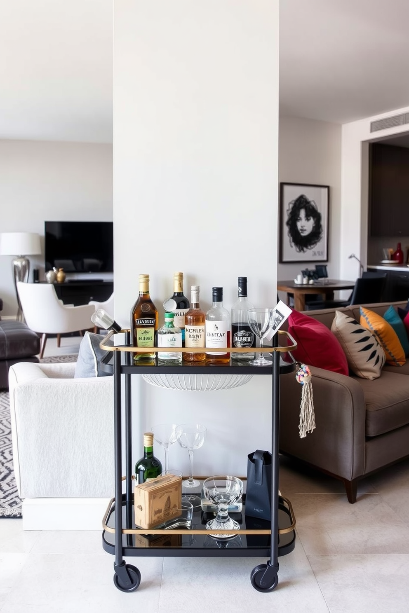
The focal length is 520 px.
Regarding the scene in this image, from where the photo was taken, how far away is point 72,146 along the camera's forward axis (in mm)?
7418

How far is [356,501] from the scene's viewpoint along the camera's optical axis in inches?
94.0

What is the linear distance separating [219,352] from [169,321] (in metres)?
0.20

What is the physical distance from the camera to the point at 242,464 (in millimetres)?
2092

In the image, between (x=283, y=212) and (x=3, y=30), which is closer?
(x=3, y=30)

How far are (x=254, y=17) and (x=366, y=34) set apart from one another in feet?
9.00

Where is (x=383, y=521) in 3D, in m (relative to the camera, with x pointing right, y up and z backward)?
(0.76, -0.92, -2.20)

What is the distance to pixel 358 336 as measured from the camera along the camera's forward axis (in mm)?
2990

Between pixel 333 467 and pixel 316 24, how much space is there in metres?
3.28

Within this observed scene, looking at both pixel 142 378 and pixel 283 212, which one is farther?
pixel 283 212

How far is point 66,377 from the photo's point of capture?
2.56m

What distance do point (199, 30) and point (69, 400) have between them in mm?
1497

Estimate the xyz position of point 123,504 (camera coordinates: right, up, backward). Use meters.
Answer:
(-0.31, -0.75, -1.95)

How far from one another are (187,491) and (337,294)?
557 centimetres

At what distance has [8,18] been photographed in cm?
367

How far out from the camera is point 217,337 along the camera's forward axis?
1.70 m

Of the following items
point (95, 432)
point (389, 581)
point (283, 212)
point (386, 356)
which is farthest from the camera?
point (283, 212)

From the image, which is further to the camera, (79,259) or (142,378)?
(79,259)

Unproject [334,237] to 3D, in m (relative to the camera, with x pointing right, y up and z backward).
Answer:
(1.80, 0.96, -7.11)

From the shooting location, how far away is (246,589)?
1.74m

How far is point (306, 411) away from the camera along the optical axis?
1.82m

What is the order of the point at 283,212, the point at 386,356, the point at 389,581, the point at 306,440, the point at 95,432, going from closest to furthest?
1. the point at 389,581
2. the point at 95,432
3. the point at 306,440
4. the point at 386,356
5. the point at 283,212

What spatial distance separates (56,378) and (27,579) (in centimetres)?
84
